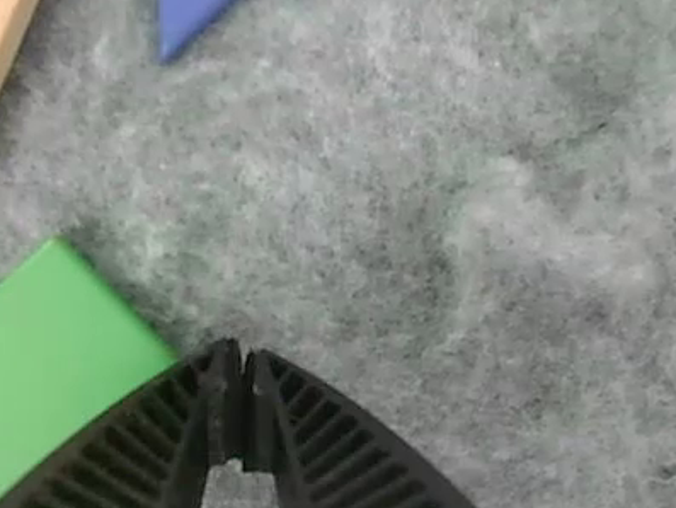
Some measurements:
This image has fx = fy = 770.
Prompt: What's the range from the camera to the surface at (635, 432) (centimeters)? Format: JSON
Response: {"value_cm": 14.4}

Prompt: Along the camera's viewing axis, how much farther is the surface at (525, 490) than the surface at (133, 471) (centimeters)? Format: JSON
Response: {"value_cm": 4.6}

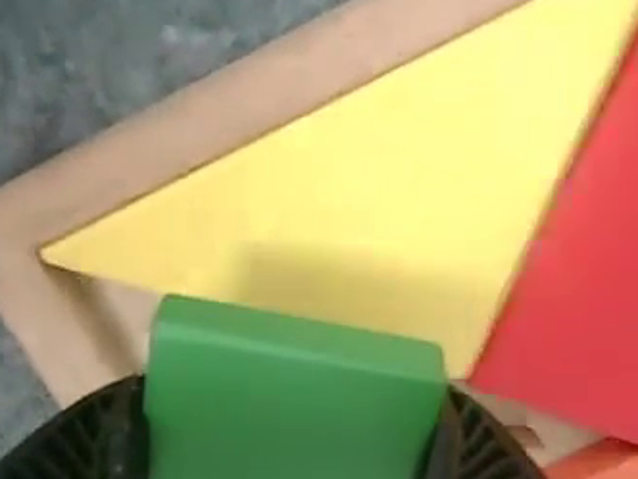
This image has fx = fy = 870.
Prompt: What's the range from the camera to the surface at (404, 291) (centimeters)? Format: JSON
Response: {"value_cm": 14.0}

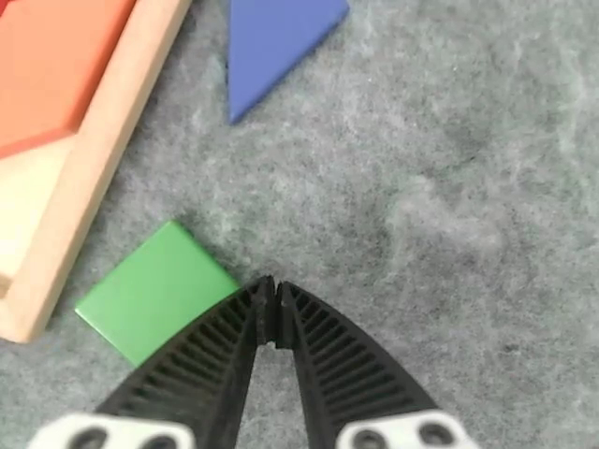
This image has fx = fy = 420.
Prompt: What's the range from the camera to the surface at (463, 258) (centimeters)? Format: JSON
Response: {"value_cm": 13.6}

